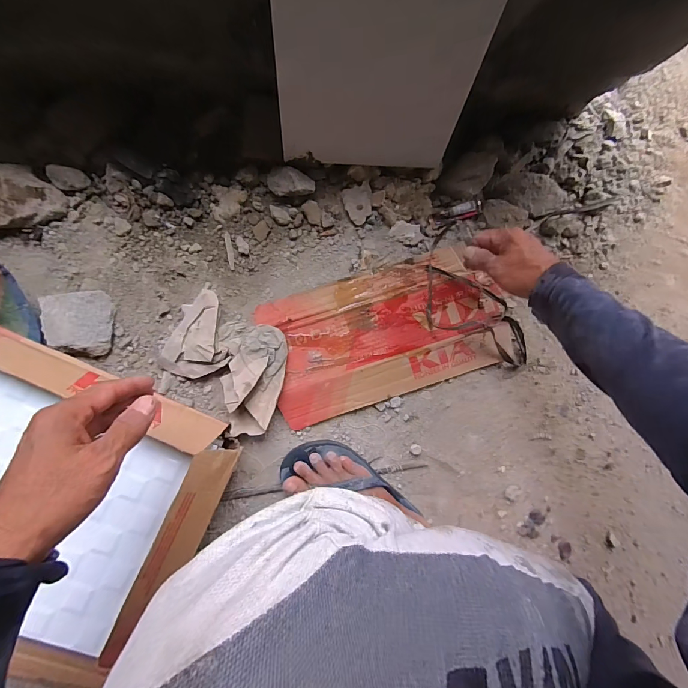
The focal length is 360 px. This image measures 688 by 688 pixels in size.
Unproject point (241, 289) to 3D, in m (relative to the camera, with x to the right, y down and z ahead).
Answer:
(-0.164, -0.086, 0.571)

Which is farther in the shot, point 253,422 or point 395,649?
point 253,422

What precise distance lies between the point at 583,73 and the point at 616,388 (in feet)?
1.745

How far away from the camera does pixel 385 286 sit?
1.906 ft

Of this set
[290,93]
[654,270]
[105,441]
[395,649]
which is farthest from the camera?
[654,270]

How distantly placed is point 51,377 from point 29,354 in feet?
0.141

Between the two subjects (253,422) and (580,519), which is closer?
(253,422)

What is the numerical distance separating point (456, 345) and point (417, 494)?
245 millimetres

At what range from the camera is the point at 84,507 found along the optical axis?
0.790 ft

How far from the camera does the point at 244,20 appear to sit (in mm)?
440

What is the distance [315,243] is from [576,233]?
1.541 ft

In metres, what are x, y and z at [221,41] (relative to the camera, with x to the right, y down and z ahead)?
(-0.157, -0.390, 0.463)

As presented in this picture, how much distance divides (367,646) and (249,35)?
0.618 metres

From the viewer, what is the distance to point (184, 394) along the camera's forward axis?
1.801ft

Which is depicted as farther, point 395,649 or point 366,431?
point 366,431

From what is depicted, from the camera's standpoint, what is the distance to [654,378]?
1.055 feet

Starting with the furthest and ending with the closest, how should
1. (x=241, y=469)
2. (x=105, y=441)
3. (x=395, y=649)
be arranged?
(x=241, y=469) → (x=105, y=441) → (x=395, y=649)

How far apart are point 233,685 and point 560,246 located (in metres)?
0.738

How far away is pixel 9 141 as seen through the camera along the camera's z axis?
21.14 inches

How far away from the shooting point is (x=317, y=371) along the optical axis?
564 millimetres

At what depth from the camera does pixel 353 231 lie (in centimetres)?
59.9

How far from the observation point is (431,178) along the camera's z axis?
23.59 inches

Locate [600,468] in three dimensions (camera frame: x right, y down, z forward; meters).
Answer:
(0.440, 0.214, 0.617)
